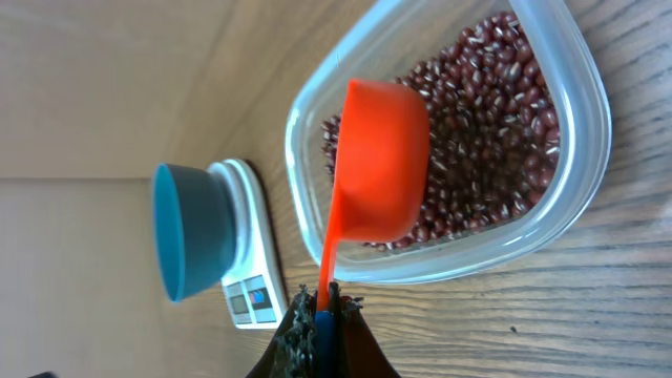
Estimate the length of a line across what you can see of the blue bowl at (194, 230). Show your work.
Physical span ≈ 13.6 cm
Edge pixels: (190, 168), (198, 291)
Apparent span = √((198 − 190)² + (291 − 168)²) = 123 px
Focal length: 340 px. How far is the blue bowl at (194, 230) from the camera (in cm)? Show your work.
Depth = focal length × physical span / apparent span = 340 × 13.6 / 123 = 37.6 cm
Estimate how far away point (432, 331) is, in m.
0.225
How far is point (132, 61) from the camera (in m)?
0.563
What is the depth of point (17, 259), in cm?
89.2
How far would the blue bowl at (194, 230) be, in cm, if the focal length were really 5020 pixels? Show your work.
Depth = focal length × physical span / apparent span = 5020 × 13.6 / 123 = 555.1 cm
